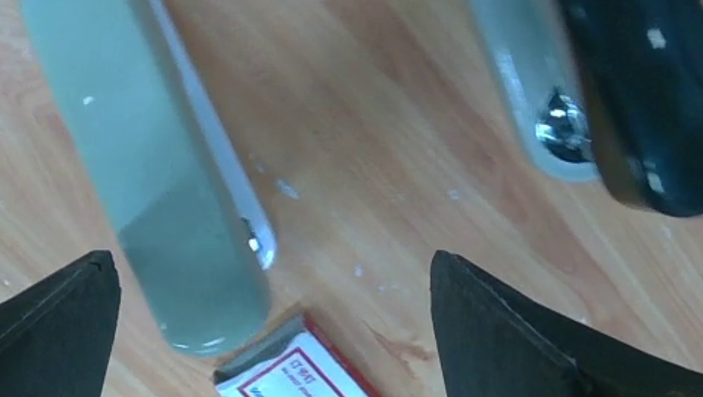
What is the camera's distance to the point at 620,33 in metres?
0.14

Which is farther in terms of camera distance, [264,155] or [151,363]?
[151,363]

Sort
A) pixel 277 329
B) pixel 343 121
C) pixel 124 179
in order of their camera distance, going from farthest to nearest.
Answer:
pixel 277 329, pixel 343 121, pixel 124 179

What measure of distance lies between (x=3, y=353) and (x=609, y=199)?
0.19m

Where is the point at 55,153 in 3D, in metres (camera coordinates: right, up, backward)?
(-0.093, 0.014, -0.191)

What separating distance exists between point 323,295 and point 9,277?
0.11 m

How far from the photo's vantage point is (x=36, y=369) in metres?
0.09

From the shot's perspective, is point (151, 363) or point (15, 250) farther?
point (151, 363)

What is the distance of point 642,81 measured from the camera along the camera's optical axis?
0.468 feet

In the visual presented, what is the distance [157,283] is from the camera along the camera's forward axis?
0.15 meters

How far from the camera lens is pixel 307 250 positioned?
0.21 metres

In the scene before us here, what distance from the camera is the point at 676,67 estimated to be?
0.14 meters

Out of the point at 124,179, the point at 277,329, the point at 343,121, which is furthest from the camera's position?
the point at 277,329

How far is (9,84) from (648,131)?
0.17 meters

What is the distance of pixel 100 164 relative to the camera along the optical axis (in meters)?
0.14

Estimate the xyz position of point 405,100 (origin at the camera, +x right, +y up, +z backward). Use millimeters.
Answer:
(16, 30, -200)

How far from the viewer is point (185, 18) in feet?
0.60

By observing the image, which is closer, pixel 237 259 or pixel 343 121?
pixel 237 259

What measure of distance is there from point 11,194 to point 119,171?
2.89 inches

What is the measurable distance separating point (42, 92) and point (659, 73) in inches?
6.46

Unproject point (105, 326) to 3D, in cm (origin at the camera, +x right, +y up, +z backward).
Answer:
(-5.3, -2.7, -13.1)

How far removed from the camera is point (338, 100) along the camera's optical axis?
0.20m

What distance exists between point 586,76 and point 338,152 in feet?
0.26
